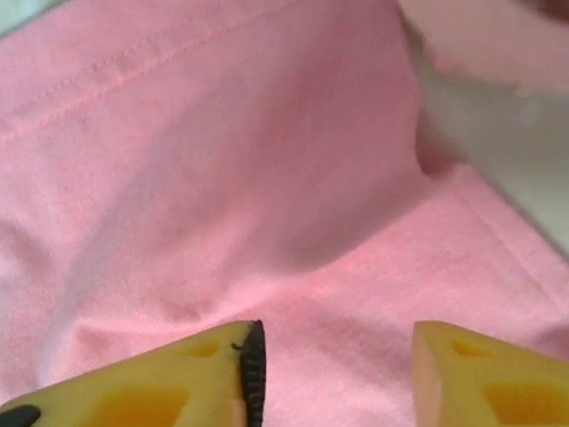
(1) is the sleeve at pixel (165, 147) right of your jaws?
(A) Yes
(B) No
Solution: B
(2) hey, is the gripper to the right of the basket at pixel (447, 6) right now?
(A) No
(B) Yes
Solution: A
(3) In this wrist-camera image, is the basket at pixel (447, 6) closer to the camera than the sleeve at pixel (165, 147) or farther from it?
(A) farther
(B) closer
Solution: B
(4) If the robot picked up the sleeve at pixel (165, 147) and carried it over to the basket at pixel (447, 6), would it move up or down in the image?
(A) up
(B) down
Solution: A
